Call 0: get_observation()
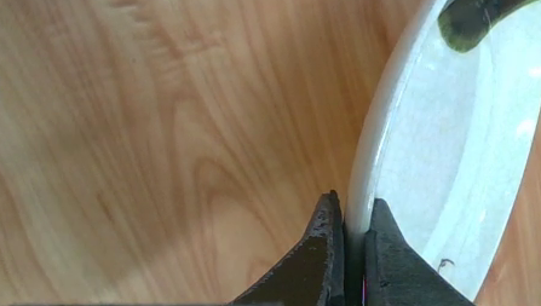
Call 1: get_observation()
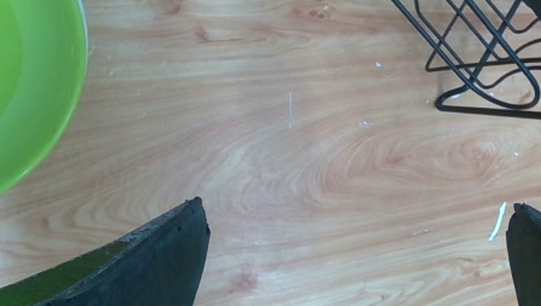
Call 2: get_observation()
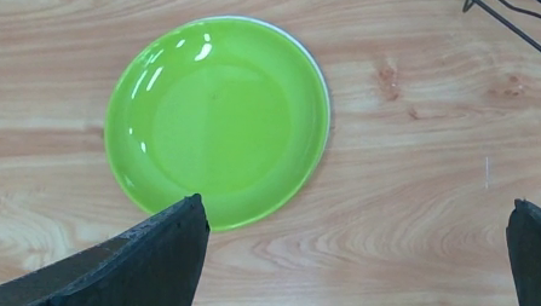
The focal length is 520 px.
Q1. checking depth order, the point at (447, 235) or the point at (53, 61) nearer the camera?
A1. the point at (447, 235)

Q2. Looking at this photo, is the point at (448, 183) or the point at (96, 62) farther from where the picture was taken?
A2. the point at (96, 62)

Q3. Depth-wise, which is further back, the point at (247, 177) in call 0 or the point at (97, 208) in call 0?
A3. the point at (247, 177) in call 0

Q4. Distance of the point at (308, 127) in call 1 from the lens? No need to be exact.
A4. 0.32m

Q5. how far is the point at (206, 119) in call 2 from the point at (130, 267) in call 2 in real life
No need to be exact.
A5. 0.28m

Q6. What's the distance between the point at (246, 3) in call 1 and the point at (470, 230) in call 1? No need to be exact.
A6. 0.23m

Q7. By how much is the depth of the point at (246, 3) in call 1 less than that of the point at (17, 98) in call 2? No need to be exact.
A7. 0.12m

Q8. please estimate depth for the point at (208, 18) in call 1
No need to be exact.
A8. 0.30m

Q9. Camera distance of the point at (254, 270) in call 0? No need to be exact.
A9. 0.18m

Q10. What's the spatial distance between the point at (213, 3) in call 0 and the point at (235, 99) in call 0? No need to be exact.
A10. 0.03m

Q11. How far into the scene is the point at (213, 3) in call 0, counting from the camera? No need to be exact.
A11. 0.16m

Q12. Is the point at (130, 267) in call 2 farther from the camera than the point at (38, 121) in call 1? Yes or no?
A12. no

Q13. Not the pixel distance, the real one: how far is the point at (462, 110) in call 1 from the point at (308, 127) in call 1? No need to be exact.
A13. 0.12m

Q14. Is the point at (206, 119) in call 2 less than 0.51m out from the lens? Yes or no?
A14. yes

